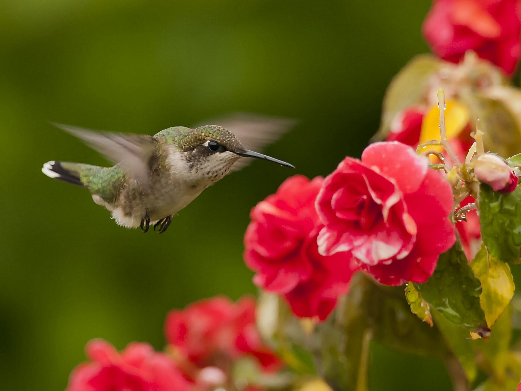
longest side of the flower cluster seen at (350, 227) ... 61mm
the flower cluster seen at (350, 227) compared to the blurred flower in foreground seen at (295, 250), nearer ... the flower cluster
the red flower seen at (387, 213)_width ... 39mm
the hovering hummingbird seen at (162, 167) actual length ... 87mm
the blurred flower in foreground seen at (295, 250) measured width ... 48mm
